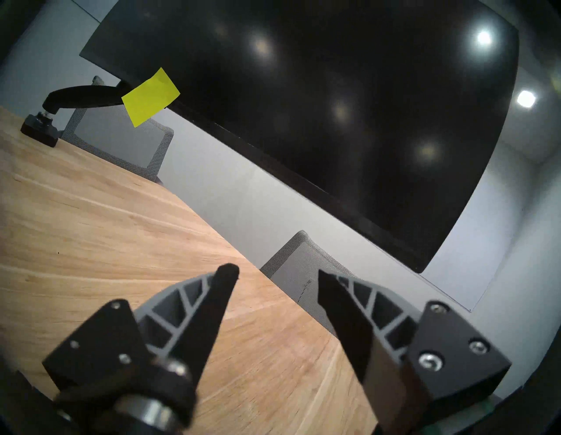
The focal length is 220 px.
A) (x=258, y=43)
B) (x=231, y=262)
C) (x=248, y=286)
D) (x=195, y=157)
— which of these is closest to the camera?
(x=258, y=43)

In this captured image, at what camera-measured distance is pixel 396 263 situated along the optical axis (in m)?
2.15

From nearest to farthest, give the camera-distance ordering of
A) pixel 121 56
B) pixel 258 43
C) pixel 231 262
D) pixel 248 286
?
pixel 258 43
pixel 121 56
pixel 248 286
pixel 231 262

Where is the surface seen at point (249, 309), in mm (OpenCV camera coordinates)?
(-54, 186, 397)

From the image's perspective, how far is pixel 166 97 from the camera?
0.859ft

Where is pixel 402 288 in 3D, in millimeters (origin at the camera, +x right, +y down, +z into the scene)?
(1296, 783, 2065)

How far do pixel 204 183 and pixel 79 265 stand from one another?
8.333 feet

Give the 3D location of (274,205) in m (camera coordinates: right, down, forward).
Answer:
(-0.035, -0.103, 2.865)

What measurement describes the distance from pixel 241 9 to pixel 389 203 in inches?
11.90

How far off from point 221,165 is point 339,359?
2.57 m

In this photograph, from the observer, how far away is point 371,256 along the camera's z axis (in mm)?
2279

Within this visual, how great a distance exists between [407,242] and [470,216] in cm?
260.1

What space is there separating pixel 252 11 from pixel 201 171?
2.47 metres

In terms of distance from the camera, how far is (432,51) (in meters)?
0.16

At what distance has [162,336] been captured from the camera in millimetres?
62

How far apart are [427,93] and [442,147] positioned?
0.166ft

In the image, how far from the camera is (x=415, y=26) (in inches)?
6.68

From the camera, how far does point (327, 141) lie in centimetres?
19.0

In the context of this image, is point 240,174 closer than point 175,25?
No

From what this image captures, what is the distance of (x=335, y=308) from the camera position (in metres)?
0.10

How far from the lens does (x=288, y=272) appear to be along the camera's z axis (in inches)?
30.92

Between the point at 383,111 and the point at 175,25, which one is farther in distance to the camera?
the point at 175,25

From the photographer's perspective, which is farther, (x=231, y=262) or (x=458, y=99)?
(x=231, y=262)
